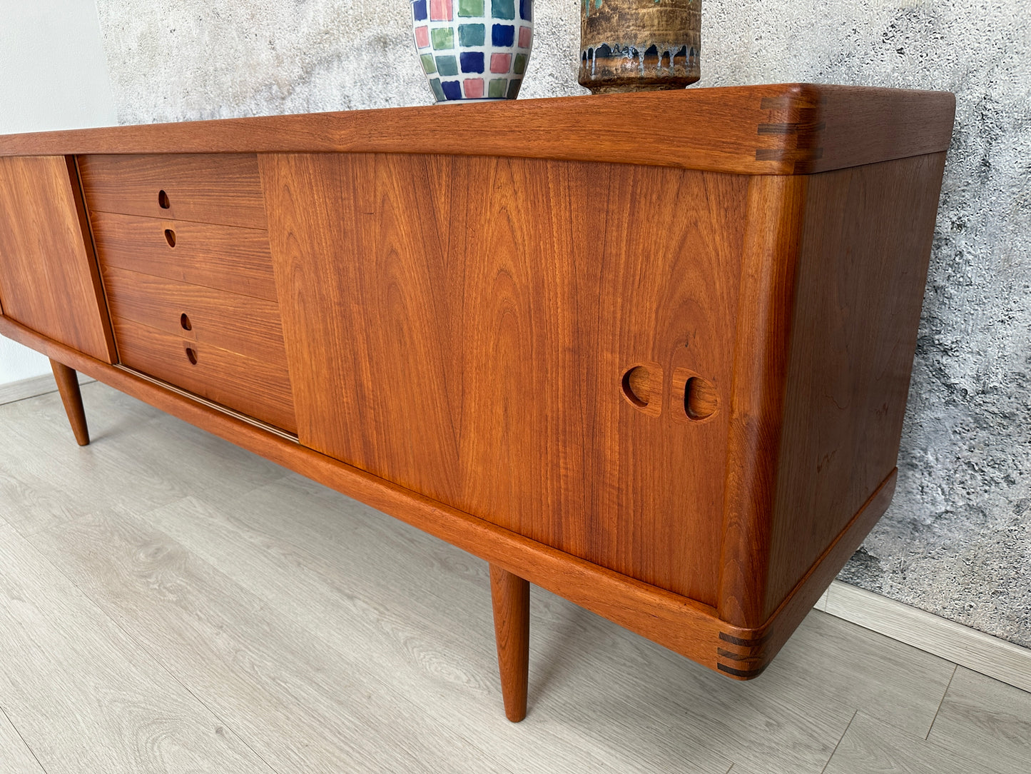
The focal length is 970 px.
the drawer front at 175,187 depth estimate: 5 ft
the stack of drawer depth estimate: 5 ft
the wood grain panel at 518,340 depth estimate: 4 ft
